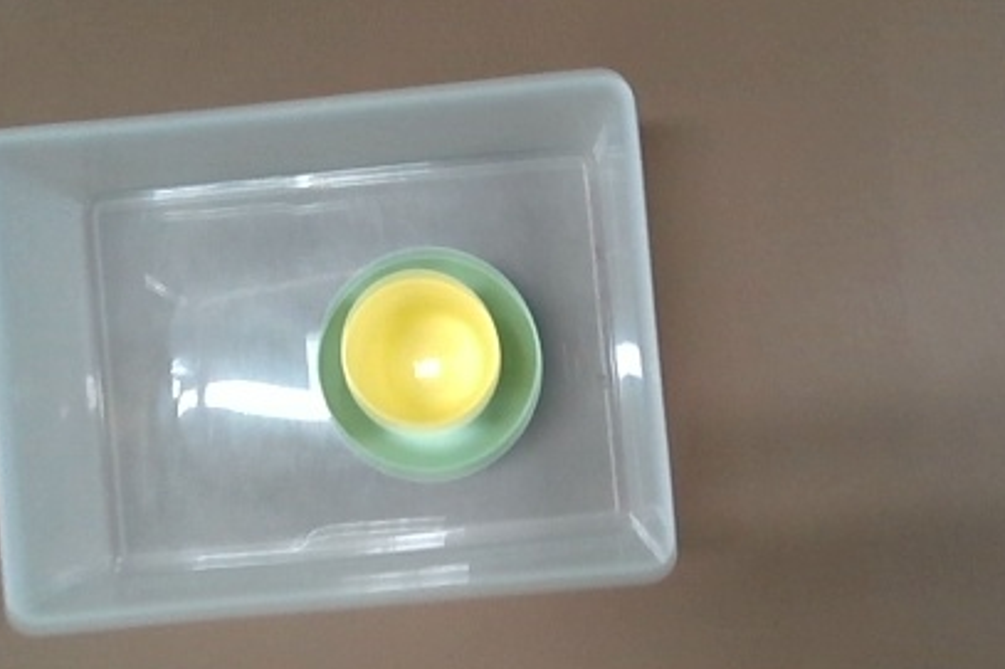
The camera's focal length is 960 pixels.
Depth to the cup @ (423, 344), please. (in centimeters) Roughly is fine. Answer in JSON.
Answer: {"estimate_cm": 52}
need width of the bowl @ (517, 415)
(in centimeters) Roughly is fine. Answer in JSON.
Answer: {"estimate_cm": 12}
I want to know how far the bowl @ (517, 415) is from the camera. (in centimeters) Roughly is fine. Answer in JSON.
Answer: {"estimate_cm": 52}
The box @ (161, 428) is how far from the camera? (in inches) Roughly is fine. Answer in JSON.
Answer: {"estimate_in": 22}
